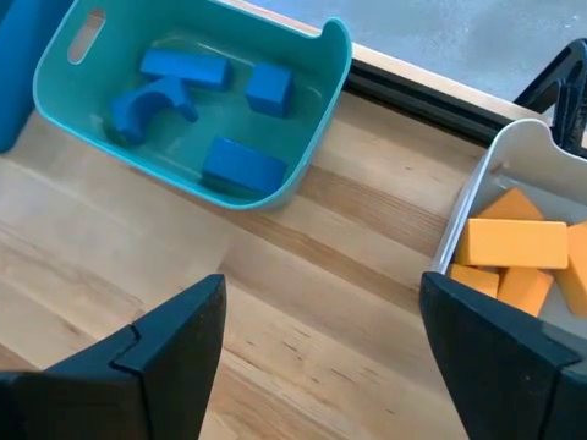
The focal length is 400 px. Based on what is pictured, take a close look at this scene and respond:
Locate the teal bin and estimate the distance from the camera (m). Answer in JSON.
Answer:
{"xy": [212, 128], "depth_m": 0.341}

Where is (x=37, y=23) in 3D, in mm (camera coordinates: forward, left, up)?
(333, 219, 167)

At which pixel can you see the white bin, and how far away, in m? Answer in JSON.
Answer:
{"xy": [527, 183], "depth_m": 0.303}

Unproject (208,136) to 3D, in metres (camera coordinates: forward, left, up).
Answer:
(0.340, 0.073, 0.072)

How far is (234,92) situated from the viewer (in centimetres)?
34.4

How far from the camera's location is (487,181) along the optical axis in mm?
308

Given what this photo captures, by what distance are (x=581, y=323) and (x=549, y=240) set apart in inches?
3.26

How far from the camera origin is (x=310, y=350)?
306 millimetres

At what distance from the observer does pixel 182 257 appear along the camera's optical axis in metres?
0.329

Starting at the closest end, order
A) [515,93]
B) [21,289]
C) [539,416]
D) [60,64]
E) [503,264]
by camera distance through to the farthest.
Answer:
1. [539,416]
2. [503,264]
3. [60,64]
4. [21,289]
5. [515,93]

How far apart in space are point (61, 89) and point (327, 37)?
0.203 metres

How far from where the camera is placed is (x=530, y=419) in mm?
65

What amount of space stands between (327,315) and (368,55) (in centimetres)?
21.6

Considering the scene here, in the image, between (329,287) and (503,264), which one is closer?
(503,264)

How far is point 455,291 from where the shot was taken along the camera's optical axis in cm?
9.1

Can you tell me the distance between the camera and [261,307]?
1.035 feet

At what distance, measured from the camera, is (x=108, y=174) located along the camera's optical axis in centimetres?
35.1

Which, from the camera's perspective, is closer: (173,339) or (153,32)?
(173,339)

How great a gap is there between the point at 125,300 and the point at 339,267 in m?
0.179
